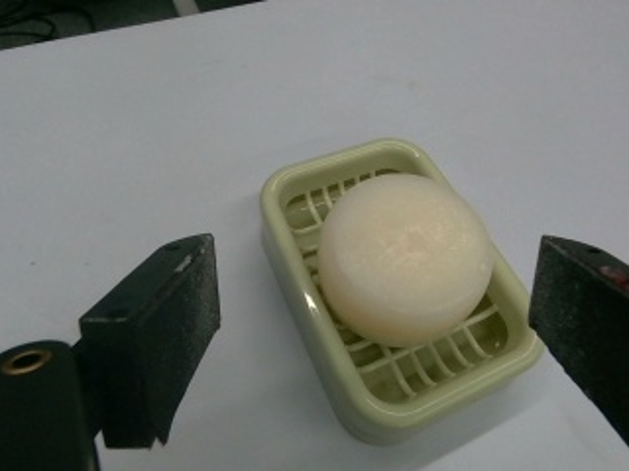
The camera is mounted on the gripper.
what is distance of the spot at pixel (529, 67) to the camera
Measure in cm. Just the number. 29.5
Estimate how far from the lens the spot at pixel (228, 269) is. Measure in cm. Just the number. 20.4
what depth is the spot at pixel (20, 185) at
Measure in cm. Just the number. 22.4
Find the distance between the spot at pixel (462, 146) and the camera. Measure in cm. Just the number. 25.2
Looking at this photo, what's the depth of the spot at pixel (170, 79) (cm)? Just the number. 27.1
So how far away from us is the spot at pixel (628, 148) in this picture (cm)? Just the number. 25.8
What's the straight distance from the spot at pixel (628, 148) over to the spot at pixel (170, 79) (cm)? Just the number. 29.1
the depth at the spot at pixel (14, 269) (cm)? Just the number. 20.0
